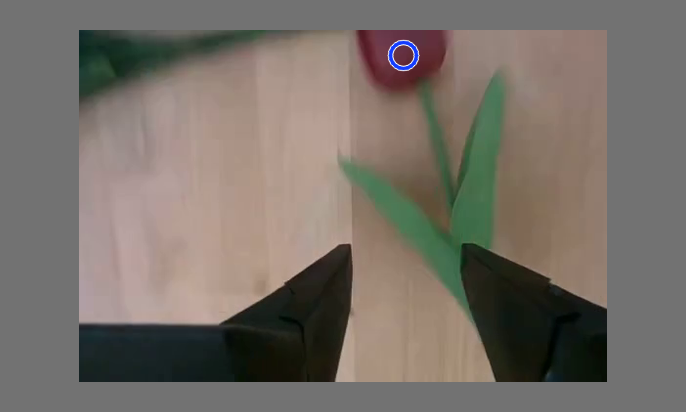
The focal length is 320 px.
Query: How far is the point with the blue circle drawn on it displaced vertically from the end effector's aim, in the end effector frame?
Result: Go 2.8 inches up.
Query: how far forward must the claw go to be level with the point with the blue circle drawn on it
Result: About 1.8 inches, forward only.
